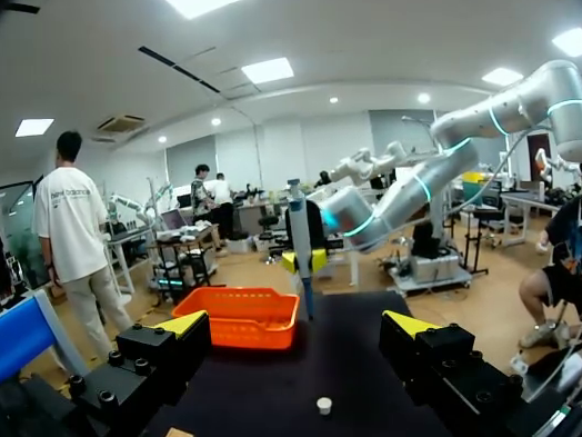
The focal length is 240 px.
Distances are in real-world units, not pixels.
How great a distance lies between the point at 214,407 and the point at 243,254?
3553 millimetres

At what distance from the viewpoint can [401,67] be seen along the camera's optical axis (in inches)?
106.34

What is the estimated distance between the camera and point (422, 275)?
1.845m

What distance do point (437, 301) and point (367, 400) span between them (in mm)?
1805

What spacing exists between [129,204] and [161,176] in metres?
3.965

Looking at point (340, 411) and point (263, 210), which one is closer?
point (340, 411)

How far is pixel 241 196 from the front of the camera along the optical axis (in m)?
4.986

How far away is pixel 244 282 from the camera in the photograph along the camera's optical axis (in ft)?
8.746

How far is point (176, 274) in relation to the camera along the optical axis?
2.438 metres

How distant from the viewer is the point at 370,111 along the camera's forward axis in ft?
15.873

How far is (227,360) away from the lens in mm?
428

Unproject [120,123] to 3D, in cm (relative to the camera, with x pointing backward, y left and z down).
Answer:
(-302.6, 291.4, -165.3)

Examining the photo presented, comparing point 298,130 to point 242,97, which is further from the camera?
point 298,130

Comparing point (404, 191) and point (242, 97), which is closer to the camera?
point (404, 191)

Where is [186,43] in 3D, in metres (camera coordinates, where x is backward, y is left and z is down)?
(-1.694, 1.040, -1.747)

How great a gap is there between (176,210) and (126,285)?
66.31 inches

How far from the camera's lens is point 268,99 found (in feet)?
12.080

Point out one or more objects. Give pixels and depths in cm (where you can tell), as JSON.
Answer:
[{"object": "stopper", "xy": [323, 404], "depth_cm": 27.6}, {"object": "orange bin", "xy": [243, 318]}, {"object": "held pipette", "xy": [299, 244], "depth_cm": 33.9}]
